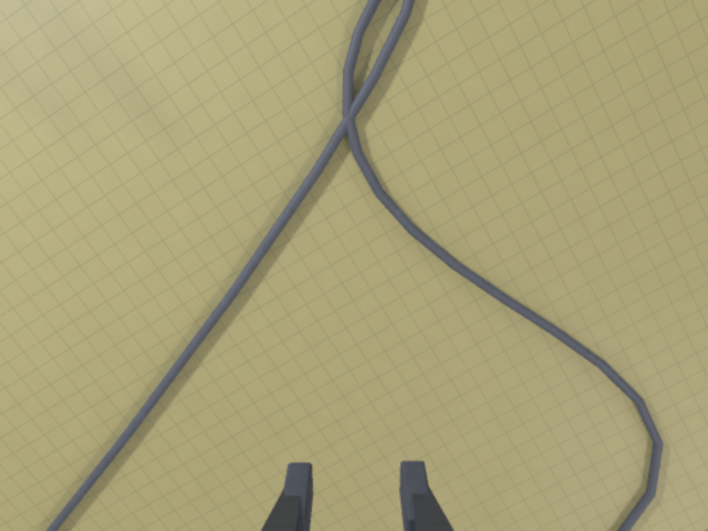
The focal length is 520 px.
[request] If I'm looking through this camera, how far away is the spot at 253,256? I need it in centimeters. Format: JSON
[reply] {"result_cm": 19.6}
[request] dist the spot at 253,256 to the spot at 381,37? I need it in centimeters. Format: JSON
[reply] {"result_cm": 9.0}
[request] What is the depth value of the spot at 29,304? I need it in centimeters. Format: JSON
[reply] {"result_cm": 20.6}
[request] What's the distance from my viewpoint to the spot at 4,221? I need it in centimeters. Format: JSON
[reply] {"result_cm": 19.9}
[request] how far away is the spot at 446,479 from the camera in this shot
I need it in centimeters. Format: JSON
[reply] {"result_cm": 22.1}
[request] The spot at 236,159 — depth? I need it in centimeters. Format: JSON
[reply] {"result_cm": 19.2}
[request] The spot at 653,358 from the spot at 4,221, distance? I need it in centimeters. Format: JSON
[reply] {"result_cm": 25.5}
